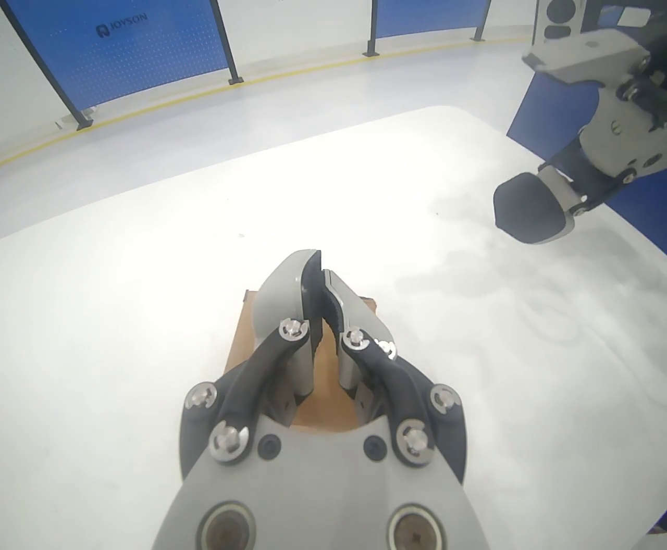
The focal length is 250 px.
How far back from the lens is the spot at <331, 45> in feet?
Answer:
The camera is 7.8 ft from the spot at <331, 45>.
In this image, which is closer: the spot at <196, 48> or the spot at <424, 260>?
Answer:
The spot at <424, 260> is closest.
What's the distance from my viewpoint to the spot at <69, 203> in feet?
Answer:
That's 5.2 ft.
